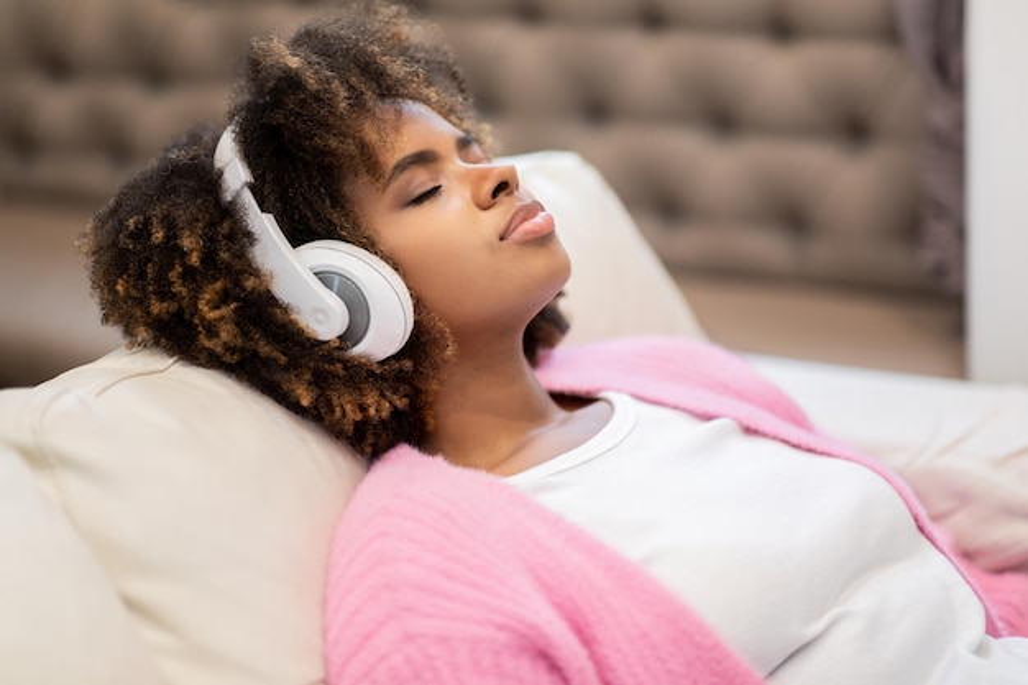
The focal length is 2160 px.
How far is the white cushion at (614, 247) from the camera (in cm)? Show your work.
Opposite edges: (501, 160), (705, 339)
Real span ≈ 23.6 cm
Span in the image = √((705 − 501)² + (339 − 160)²) = 271 px
Depth = focal length × real span ÷ span in the image = 2160 × 23.6 ÷ 271 = 188.1 cm
